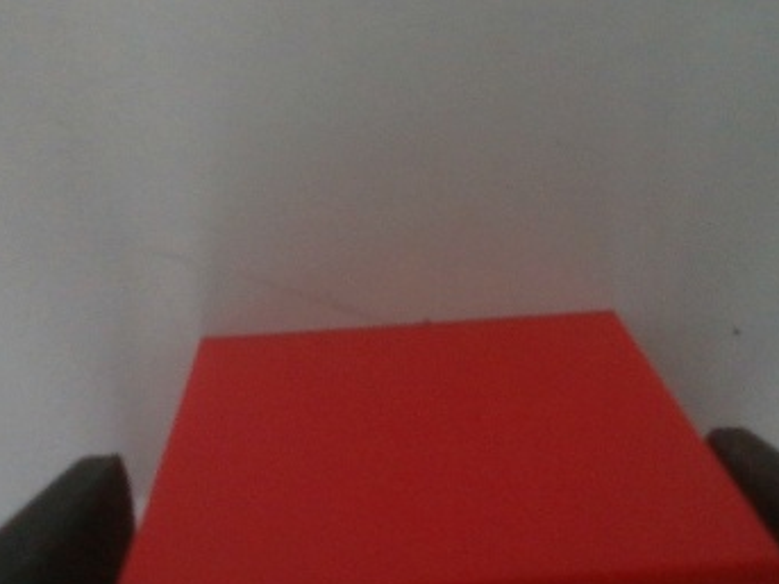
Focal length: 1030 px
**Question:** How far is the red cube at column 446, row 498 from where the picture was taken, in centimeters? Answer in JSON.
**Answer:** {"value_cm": 9.0}

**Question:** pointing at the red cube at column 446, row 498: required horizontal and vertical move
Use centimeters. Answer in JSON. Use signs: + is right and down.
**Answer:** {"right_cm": 0.1, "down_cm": -2.0}

